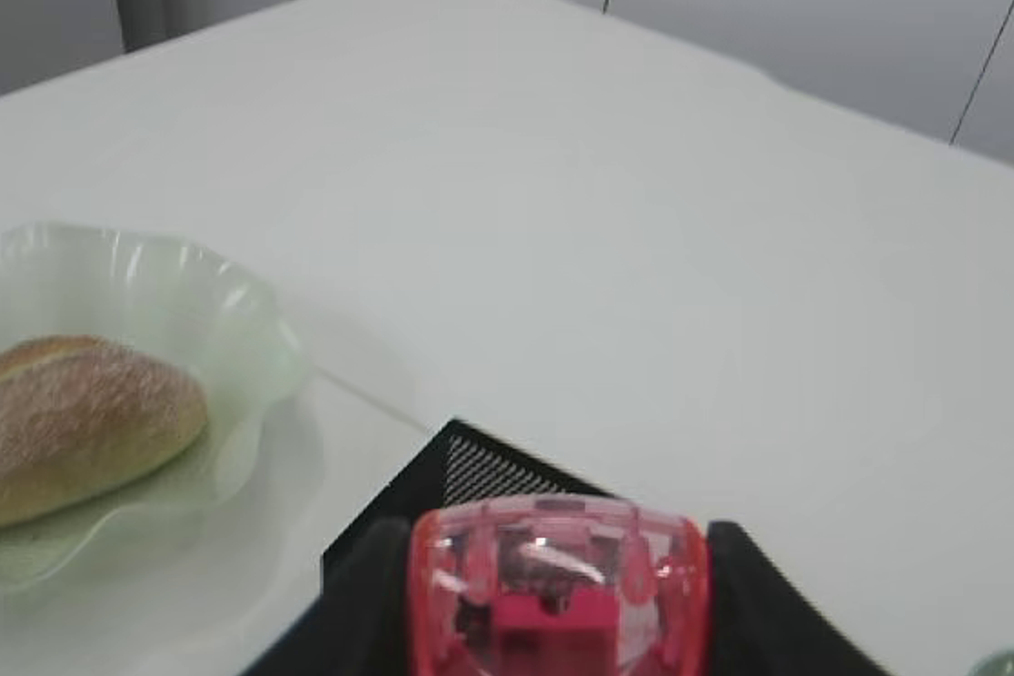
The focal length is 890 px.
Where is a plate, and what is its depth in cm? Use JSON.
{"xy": [159, 293], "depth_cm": 46.3}
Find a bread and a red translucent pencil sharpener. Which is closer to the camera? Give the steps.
Bread: at (80, 415), depth ~ 36.1 cm
Red translucent pencil sharpener: at (562, 606), depth ~ 10.4 cm
Comparison: 10.4 < 36.1
Closer to the camera: red translucent pencil sharpener
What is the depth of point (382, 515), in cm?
29.1
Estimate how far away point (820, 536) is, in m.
0.436
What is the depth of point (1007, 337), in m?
0.587
